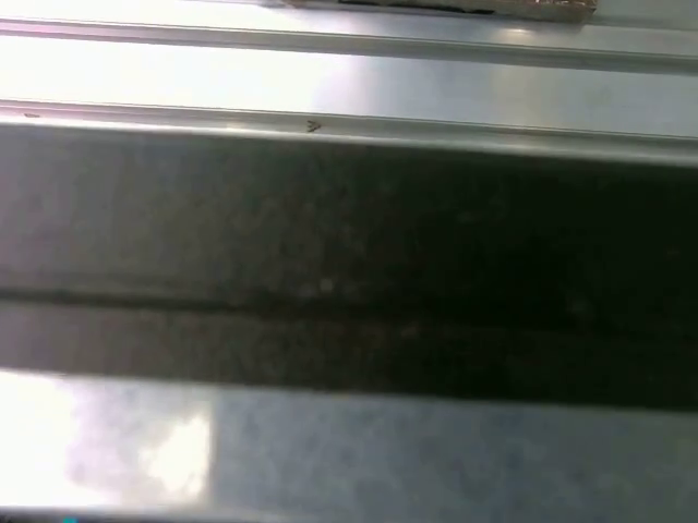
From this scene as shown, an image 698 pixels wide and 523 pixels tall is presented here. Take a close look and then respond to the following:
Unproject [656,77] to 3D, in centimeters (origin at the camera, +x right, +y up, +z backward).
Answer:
(14.8, 9.0, -20.4)

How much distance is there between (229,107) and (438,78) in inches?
3.91

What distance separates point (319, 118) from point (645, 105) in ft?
0.506

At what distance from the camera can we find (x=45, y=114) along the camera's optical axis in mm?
202

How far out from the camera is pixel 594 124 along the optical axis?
202mm

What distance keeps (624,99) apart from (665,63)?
0.090 feet

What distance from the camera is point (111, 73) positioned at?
20.1 centimetres

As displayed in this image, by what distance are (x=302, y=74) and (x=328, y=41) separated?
2.0cm

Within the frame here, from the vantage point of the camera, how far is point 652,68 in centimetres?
20.5

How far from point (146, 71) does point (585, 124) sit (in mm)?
208

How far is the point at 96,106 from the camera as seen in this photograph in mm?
200

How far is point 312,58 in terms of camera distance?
0.204m

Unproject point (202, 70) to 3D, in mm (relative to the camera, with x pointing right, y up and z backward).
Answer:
(-68, 92, -202)

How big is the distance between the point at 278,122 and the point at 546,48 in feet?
0.433

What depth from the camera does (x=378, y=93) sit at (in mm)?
203

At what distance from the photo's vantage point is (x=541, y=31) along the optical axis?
0.204m

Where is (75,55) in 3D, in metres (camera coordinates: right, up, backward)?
(-0.128, 0.100, -0.202)

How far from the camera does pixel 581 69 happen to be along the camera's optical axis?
20.5cm
